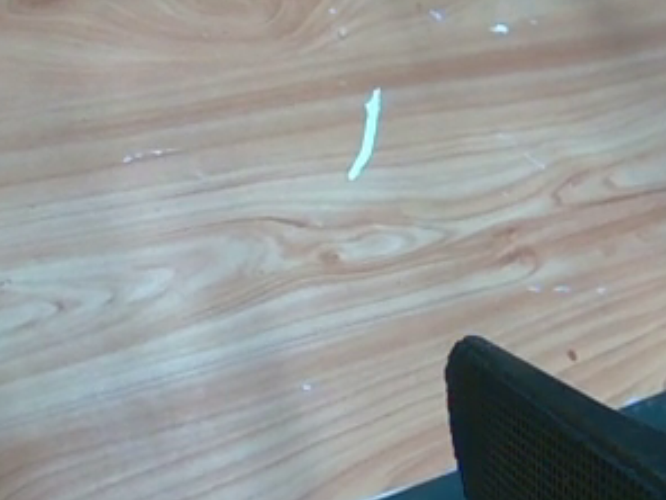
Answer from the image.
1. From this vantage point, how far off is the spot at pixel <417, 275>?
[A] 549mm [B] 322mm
B
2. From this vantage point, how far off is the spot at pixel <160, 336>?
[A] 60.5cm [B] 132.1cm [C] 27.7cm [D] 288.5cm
C
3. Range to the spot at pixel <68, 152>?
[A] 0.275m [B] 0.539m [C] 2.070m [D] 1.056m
A
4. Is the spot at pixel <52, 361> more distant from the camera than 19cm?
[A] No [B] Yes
B
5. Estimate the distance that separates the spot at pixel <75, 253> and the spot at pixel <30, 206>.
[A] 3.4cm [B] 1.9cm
B
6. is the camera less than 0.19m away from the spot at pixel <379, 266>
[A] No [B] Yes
A
